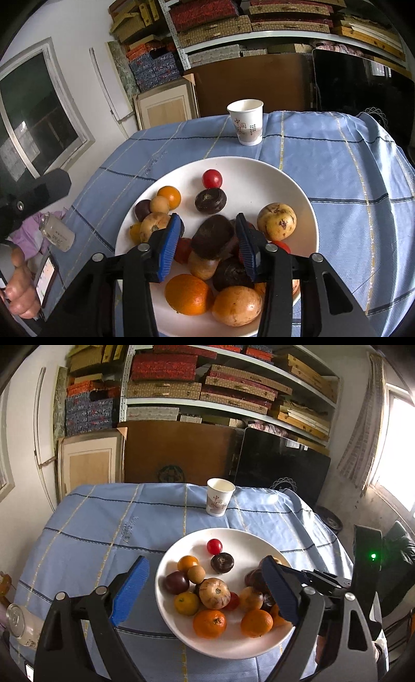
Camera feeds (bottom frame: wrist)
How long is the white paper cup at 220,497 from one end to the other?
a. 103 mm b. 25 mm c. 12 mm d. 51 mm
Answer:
a
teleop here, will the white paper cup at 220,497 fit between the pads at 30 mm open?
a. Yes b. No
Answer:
b
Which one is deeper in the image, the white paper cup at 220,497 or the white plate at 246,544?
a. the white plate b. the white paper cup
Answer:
b
